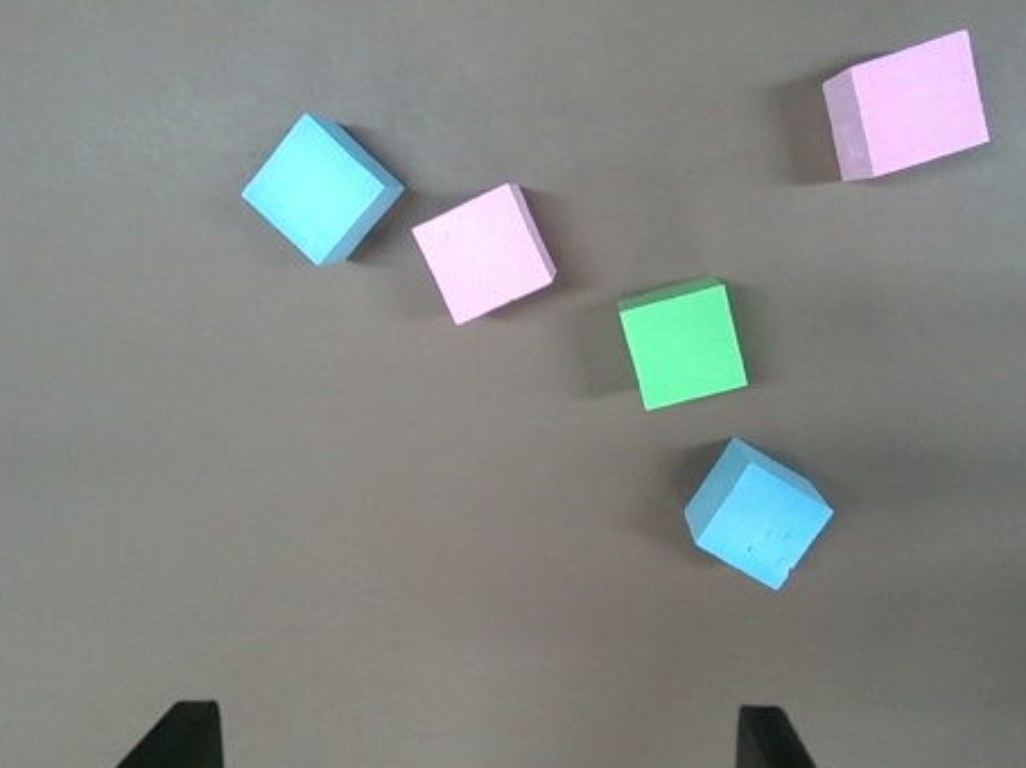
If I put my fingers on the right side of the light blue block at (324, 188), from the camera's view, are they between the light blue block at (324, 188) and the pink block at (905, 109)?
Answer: yes
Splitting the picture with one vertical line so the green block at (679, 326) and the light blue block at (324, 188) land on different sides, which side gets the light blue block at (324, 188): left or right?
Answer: left
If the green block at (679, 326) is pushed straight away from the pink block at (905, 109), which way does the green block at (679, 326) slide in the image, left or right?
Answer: left
